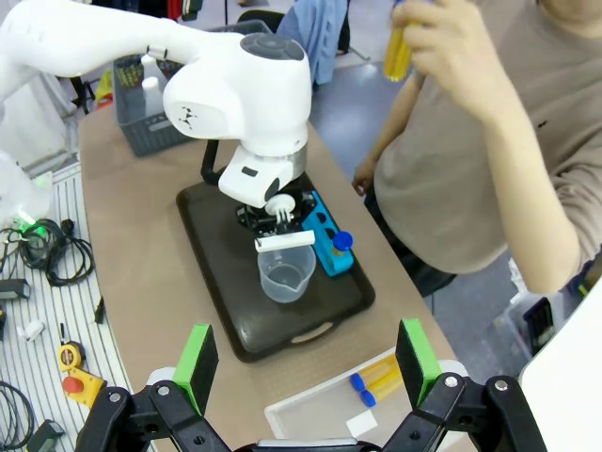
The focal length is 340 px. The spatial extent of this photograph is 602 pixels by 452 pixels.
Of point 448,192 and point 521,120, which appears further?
point 448,192

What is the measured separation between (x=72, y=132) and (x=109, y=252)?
180.0cm

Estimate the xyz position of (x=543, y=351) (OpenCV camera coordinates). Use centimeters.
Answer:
(56.8, 28.0, 62.7)

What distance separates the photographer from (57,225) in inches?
30.85

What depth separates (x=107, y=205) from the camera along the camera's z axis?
2.302 feet

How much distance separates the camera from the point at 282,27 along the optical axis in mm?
1683

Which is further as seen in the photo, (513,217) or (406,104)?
(406,104)

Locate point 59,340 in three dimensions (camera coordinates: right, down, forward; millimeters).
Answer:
(-603, 269, 673)

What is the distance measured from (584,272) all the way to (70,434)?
251.8 cm

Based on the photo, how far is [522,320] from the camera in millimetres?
1417

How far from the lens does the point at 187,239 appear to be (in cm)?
68.3

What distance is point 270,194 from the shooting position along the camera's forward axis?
1.372 ft

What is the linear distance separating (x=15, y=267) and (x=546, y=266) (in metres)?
1.18

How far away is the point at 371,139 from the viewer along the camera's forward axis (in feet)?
6.79

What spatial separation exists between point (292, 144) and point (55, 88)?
222.7 centimetres

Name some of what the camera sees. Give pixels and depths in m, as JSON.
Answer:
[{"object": "tabletop", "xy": [142, 226], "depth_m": 0.687}]

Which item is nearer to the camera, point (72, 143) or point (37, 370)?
point (37, 370)

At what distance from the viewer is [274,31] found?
1.85 m
